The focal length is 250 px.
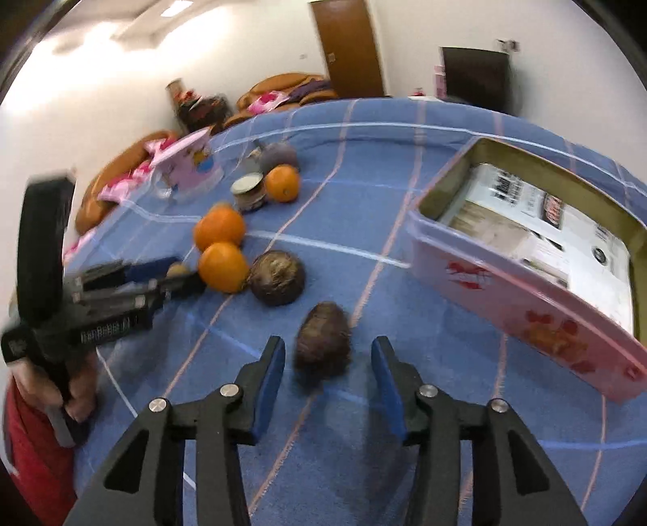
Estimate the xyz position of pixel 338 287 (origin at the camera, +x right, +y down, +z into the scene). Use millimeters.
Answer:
(8, 5, 157)

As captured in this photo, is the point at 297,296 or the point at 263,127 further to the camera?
the point at 263,127

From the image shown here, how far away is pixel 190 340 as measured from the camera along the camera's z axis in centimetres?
15.3

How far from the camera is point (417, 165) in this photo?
22.5cm

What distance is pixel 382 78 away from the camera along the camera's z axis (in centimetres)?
302.0

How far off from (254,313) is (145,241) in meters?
0.234

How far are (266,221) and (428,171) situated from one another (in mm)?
168

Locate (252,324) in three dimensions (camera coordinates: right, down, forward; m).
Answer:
(-0.047, 0.029, 0.152)

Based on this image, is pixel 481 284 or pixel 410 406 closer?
pixel 410 406

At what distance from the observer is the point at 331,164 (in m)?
0.266

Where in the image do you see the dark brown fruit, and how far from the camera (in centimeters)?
(322, 344), 10.6 centimeters

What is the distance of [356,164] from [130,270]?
249mm

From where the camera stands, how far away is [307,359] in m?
0.107

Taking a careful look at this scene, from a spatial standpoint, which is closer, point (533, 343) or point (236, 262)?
point (533, 343)

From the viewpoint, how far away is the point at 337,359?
11.0 centimetres

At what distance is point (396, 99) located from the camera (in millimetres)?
236

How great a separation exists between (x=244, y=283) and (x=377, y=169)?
0.176m

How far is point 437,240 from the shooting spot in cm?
11.3
